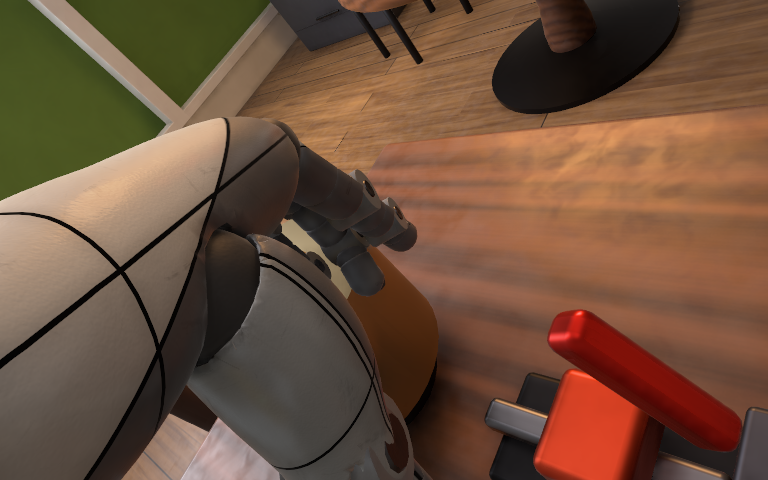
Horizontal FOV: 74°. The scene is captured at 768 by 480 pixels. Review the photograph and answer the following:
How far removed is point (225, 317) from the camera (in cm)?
8.2

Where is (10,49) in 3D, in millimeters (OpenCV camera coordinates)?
(-2460, -1255, 3339)

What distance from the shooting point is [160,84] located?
4.013m

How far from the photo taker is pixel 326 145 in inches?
111.14

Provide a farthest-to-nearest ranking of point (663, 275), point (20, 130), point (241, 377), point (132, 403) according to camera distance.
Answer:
point (20, 130), point (663, 275), point (241, 377), point (132, 403)

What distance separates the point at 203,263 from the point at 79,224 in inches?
0.73

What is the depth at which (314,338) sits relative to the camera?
0.089 m

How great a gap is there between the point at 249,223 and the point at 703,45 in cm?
198.5

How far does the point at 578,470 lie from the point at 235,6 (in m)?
4.861

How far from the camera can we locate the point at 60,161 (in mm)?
3574

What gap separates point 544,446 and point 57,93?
164.20 inches

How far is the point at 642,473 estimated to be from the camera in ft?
0.934

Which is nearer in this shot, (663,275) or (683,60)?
(663,275)

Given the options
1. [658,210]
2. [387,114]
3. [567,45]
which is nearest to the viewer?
[658,210]

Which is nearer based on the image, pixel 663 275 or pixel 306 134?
pixel 663 275

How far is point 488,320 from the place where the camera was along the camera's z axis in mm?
478

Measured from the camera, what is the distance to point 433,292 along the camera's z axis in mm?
540

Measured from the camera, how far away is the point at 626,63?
1760 millimetres

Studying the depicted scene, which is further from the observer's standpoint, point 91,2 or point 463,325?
point 91,2

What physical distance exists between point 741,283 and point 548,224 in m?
0.174

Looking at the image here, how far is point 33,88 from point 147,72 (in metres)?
0.786

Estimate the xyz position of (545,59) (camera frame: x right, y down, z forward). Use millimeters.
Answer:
(640, -716, 2011)

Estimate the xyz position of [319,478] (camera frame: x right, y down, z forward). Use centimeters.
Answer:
(-1.2, 4.6, 9.8)
